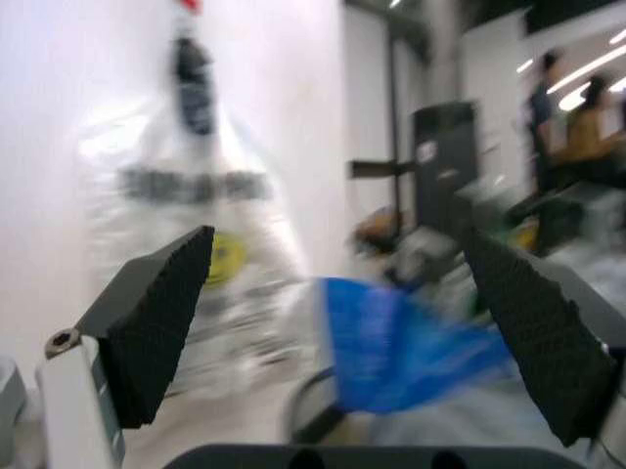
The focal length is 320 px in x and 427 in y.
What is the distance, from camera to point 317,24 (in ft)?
2.63

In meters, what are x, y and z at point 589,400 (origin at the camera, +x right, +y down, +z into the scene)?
(0.064, 0.028, 0.073)

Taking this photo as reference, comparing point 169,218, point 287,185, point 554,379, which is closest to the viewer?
point 554,379

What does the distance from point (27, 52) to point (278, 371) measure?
43.5cm

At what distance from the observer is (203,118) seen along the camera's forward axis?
1.587ft

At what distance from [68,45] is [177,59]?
0.14 metres

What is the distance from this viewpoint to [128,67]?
1.433 ft

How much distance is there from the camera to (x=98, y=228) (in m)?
0.38

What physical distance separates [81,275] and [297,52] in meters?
0.56

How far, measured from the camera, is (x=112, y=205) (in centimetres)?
38.8

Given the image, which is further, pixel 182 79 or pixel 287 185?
pixel 287 185

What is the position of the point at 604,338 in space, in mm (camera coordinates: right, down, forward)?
(65, 17, 70)

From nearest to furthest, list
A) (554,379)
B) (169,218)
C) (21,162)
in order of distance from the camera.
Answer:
1. (554,379)
2. (21,162)
3. (169,218)

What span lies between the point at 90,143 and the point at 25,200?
81 mm

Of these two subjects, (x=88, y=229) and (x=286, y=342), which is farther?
(x=286, y=342)

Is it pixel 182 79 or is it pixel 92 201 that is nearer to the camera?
pixel 92 201

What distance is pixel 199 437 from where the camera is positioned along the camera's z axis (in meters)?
0.49

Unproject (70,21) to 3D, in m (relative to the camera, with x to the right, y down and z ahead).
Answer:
(-0.295, -0.198, 0.385)

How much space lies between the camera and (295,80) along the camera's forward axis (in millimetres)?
729

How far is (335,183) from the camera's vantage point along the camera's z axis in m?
0.85

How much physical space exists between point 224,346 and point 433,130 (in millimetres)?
745

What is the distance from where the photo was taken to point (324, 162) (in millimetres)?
809

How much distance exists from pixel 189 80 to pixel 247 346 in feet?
1.04
